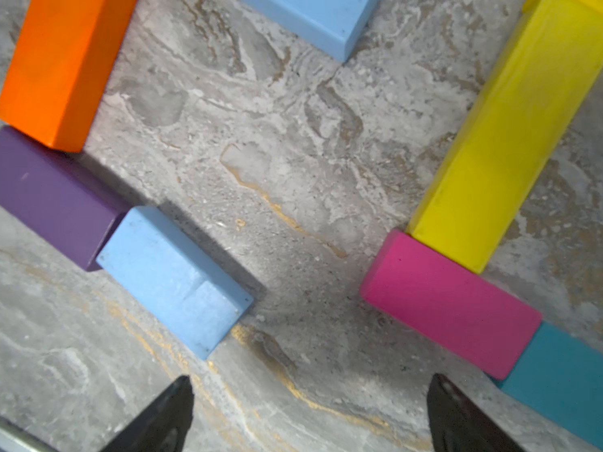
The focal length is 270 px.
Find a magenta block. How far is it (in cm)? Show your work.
Location: (418, 285)
Endpoints: (429, 337), (469, 271)
Span in pixels = √((469 − 429)² + (337 − 271)²) = 77 px
Real span ≈ 2.8 cm
Distance = focal length × real span ÷ span in pixels = 270 × 2.8 ÷ 77 = 9.8 cm
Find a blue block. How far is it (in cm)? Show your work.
Location: (153, 259)
Endpoints: (118, 226), (229, 330)
Span in pixels = √((229 − 118)² + (330 − 226)²) = 152 px
Real span ≈ 6.0 cm
Distance = focal length × real span ÷ span in pixels = 270 × 6.0 ÷ 152 = 10.7 cm
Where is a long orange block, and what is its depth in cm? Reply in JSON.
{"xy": [72, 32], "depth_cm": 10.8}
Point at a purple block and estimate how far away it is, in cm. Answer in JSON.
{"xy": [30, 177], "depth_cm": 11.4}
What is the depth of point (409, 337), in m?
0.121
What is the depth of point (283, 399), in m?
0.127
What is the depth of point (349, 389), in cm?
12.5
